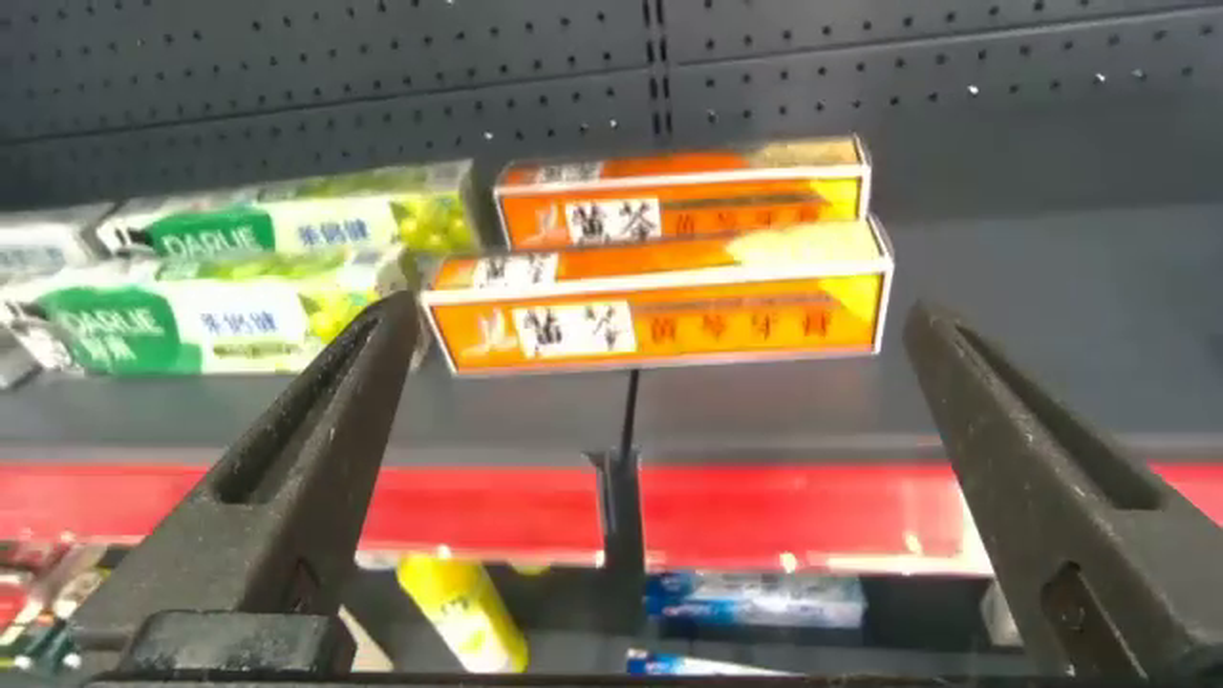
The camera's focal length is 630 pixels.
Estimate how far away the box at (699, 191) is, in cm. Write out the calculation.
Physical span ≈ 18.2 cm
Edges: (500, 208), (868, 178)
Span in pixels = √((868 - 500)² + (208 - 178)²) = 369 px
Depth = focal length · physical span / span in pixels = 630 · 18.2 / 369 = 31.1 cm
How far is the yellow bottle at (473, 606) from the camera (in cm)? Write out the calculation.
Physical span ≈ 5.2 cm
Edges: (440, 633), (495, 589)
Span in pixels = √((495 - 440)² + (633 - 589)²) = 70 px
Depth = focal length · physical span / span in pixels = 630 · 5.2 / 70 = 46.8 cm
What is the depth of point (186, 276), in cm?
29.2
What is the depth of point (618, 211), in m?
0.319
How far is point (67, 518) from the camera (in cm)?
29.1
